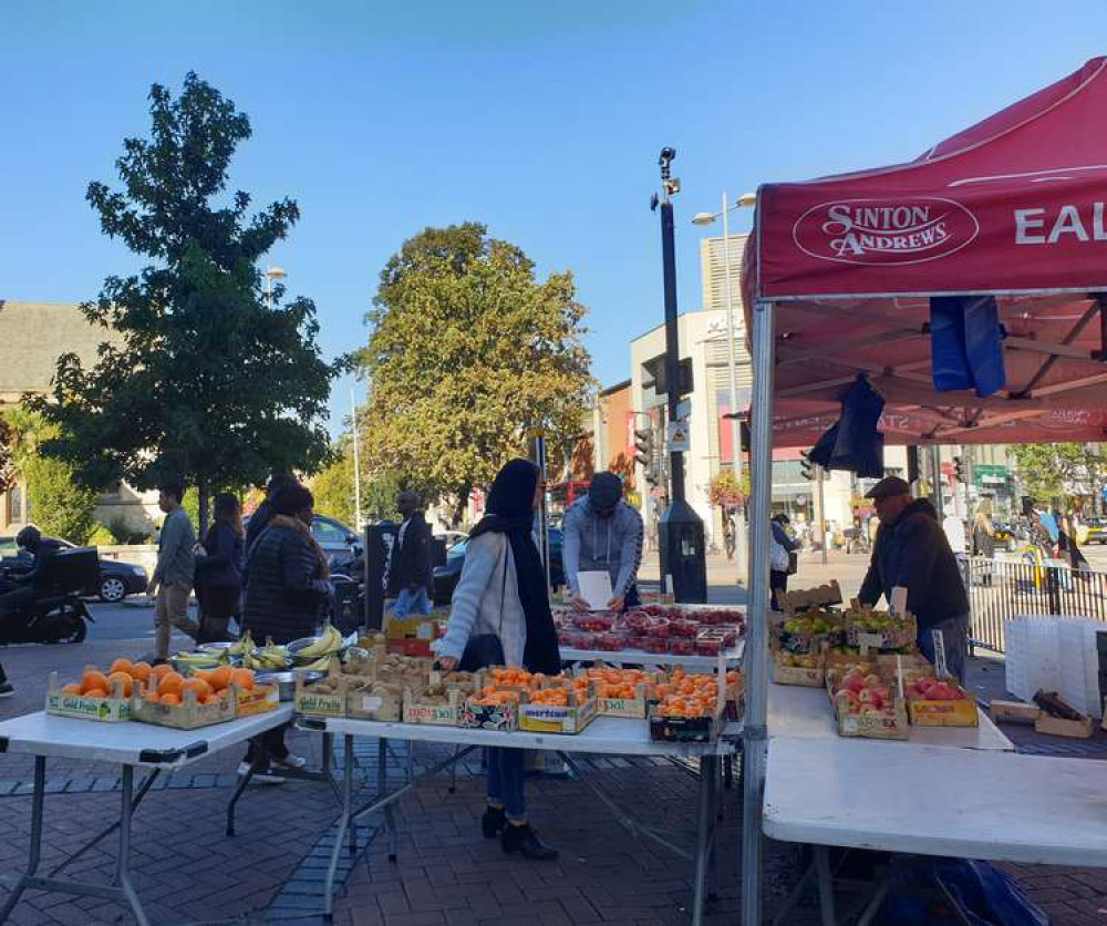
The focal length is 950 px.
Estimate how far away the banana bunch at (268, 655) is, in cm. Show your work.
Endpoints: (242, 654), (289, 661)
True size ~ 24.0 cm
Apparent size = sqrt((289 - 242)**2 + (661 - 654)**2) = 48 px
Distance = focal length * true size / apparent size = 950 * 24.0 / 48 = 475.0 cm
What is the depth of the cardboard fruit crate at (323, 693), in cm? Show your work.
Endpoints: (294, 695), (345, 695)
True size ~ 21.9 cm
Apparent size = 345 - 294 = 51 px
Distance = focal length * true size / apparent size = 950 * 21.9 / 51 = 407.9 cm
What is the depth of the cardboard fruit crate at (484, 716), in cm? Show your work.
Endpoints: (459, 712), (517, 716)
True size ~ 23.5 cm
Apparent size = sqrt((517 - 459)**2 + (716 - 712)**2) = 58 px
Distance = focal length * true size / apparent size = 950 * 23.5 / 58 = 384.9 cm
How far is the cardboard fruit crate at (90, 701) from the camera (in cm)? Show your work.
Endpoints: (47, 690), (132, 700)
True size ~ 35.3 cm
Apparent size = sqrt((132 - 47)**2 + (700 - 690)**2) = 86 px
Distance = focal length * true size / apparent size = 950 * 35.3 / 86 = 389.9 cm
